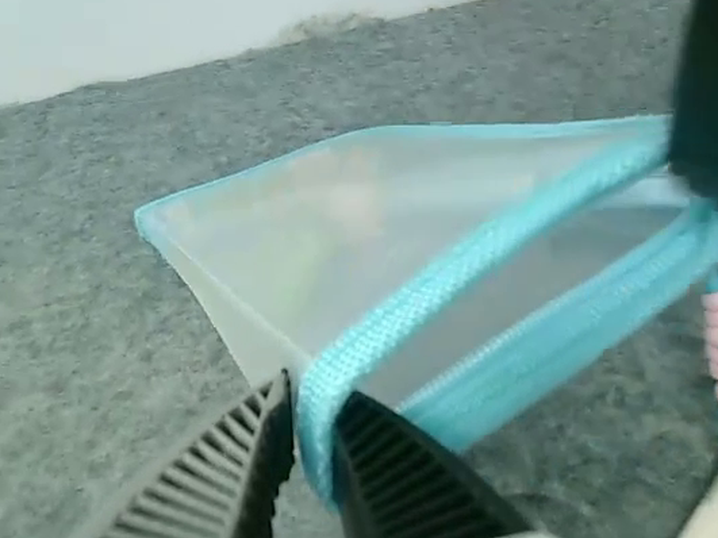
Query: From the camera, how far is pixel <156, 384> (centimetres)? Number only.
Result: 24.1
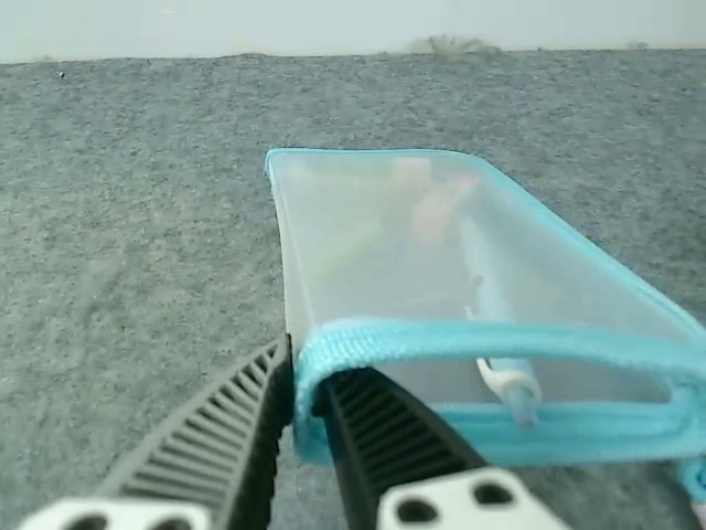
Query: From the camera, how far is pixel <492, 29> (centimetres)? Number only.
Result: 39.2
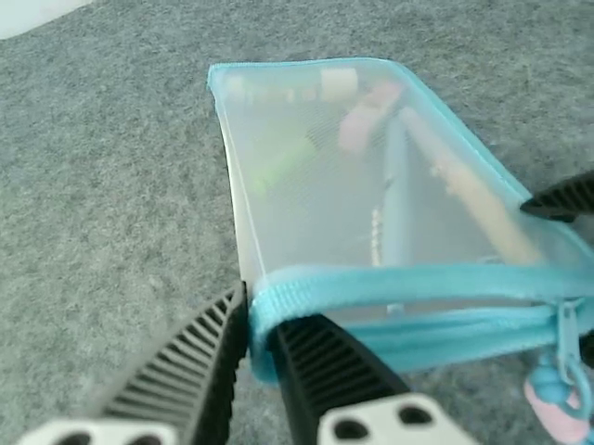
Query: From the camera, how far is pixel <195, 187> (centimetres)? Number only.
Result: 26.5
